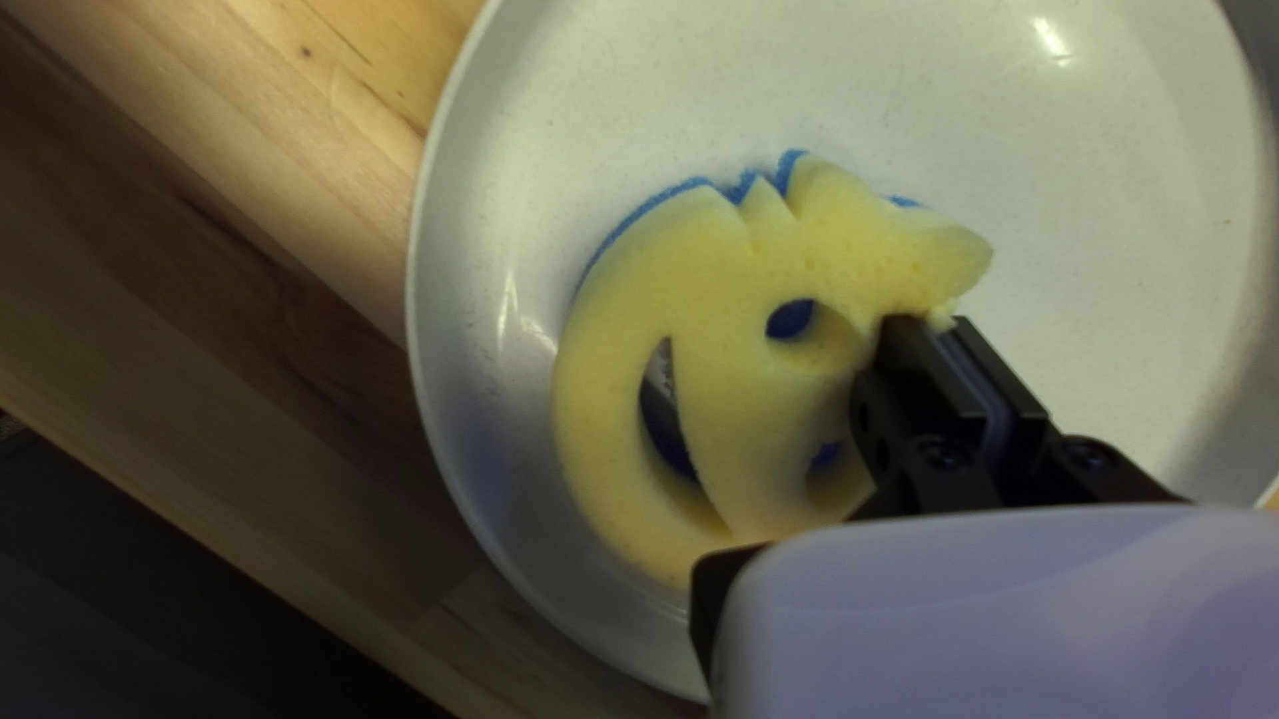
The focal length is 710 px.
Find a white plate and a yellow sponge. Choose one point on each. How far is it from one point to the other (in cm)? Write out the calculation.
White plate: at (1119, 253), depth ≈ 19.9 cm
Yellow sponge: at (726, 287), depth ≈ 15.1 cm
Offset in the image plane ≈ 11.7 cm
Depth offset = 19.9 − 15.1 = 4.8 cm
Straight-line distance = √(offset in the image plane² + depth offset²) = √(11.7² + 4.8²) = 12.6 cm
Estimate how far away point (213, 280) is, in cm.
17.7
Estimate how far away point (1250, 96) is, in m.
0.188
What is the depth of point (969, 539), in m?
0.076
